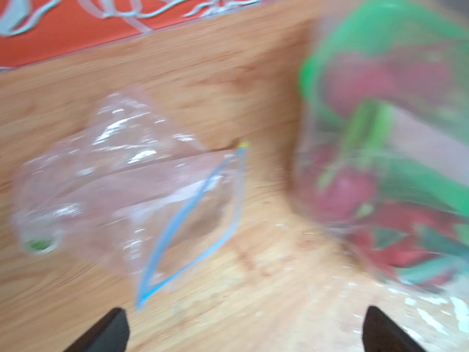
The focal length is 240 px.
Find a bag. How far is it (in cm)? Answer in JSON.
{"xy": [128, 193], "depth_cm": 34.8}
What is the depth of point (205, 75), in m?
0.431
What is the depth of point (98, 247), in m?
0.320
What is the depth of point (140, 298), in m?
0.302
